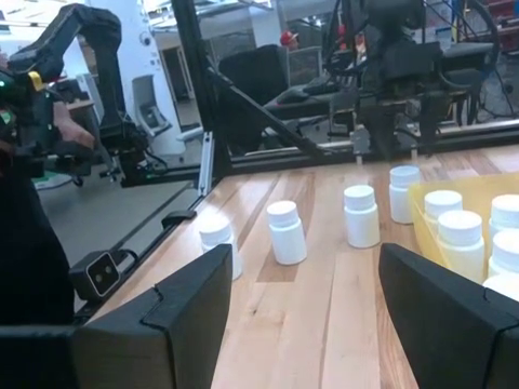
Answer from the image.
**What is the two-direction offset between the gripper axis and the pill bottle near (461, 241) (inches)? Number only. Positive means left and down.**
-6.1, 3.6

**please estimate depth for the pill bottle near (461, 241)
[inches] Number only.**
12.3

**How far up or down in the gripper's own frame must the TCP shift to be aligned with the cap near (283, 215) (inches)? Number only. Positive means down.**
4.2

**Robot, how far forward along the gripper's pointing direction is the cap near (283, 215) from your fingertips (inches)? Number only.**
10.9

